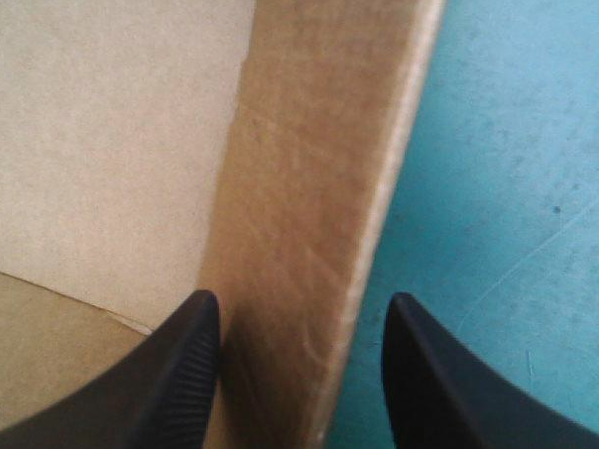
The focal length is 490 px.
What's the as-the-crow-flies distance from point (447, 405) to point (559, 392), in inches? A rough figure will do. A string stretched from point (447, 405) to point (559, 392) would measure 5 inches.
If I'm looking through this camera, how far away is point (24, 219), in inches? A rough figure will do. As far as I can tell, point (24, 219) is 8 inches from the camera.
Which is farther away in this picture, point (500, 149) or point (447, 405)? As for point (500, 149) and point (447, 405), the farther away is point (500, 149).
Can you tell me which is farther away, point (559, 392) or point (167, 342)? Looking at point (559, 392) and point (167, 342), the one further back is point (559, 392).
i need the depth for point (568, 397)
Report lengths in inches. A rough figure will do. From where the picture was taken, point (568, 397) is about 7 inches away.
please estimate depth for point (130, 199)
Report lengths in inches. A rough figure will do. Along the camera's viewing axis, point (130, 199) is 8 inches out.
